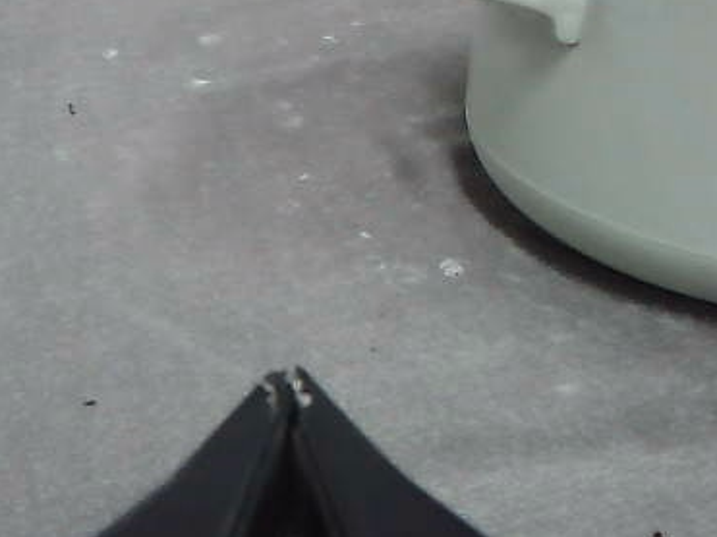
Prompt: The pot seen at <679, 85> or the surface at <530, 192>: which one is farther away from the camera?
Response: the surface at <530, 192>

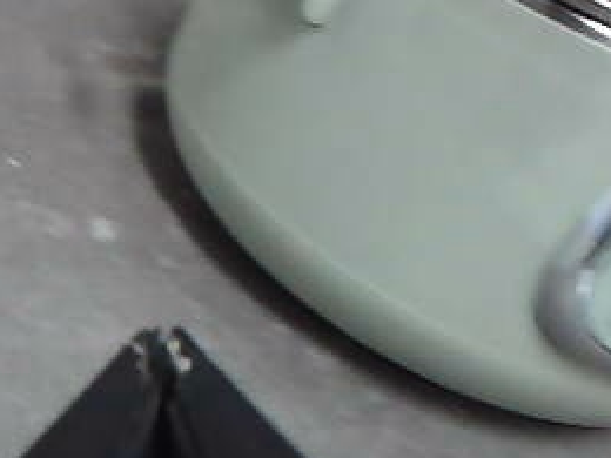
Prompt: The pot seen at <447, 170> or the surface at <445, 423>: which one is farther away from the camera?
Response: the surface at <445, 423>

